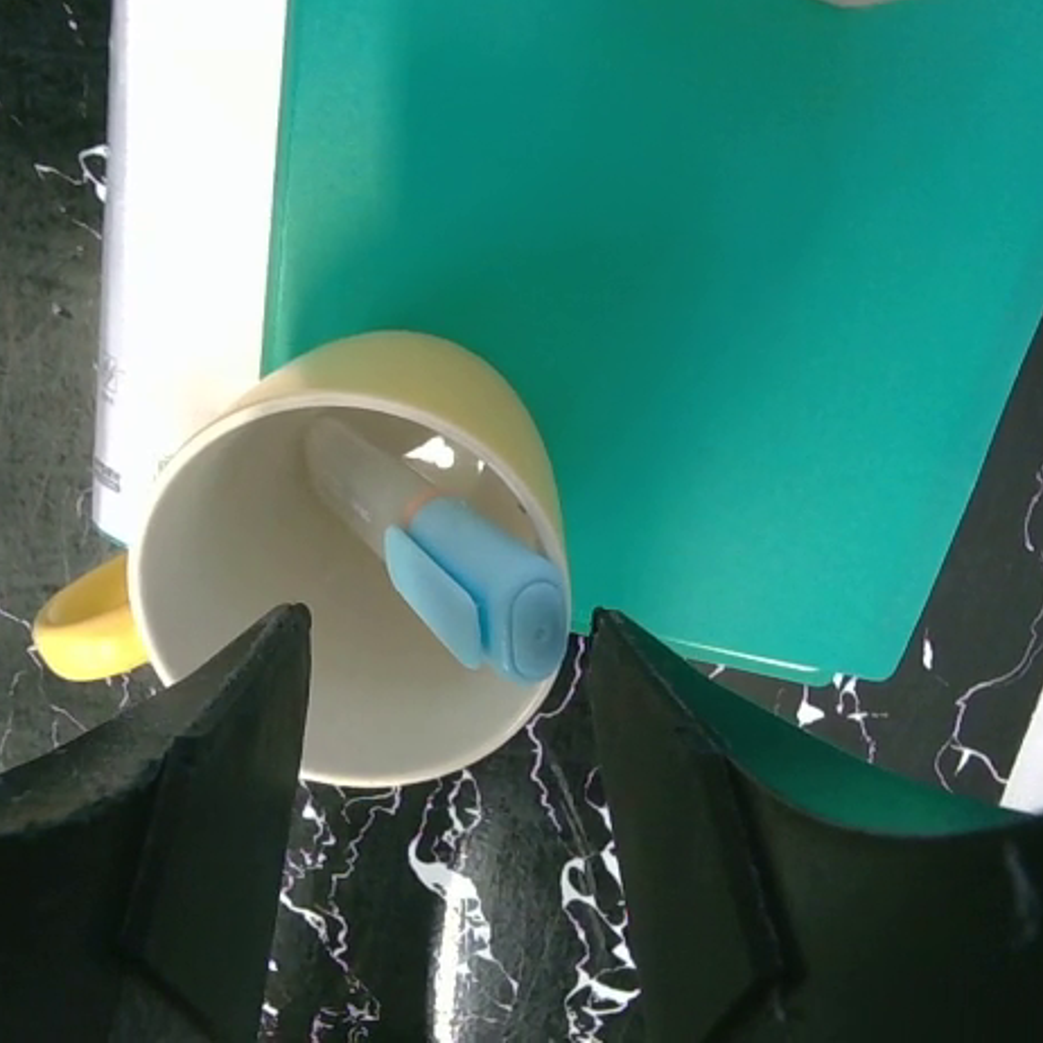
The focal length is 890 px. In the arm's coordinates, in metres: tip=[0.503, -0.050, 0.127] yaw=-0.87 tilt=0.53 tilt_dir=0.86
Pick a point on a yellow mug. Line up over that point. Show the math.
Yellow mug: pixel (235, 540)
Going straight down, the gripper lands at: (443, 625)
Offset right in the image ≈ -0.050 m
Offset up in the image ≈ -0.004 m
Image right, in the arm's axes = (cos(yaw), sin(yaw)) = (cos(-0.87), sin(-0.87)) = (0.645, -0.764)
Image up, in the arm's axes = (-sin(yaw), cos(yaw)) = (0.764, 0.645)
Move = offset right × image right + offset up × image up = -0.050 × (0.645, -0.764) + (-0.004) × (0.764, 0.645) = (-0.035, 0.036) m
New position = tip + move = (0.503, -0.050) + (-0.035, 0.036) = (0.468, -0.014) m
Distance to move = √((-0.035)² + 0.036²) = 0.050 m
Lined up before the move (within 0.02 m)? 0.050 ≥ 0.02, so no
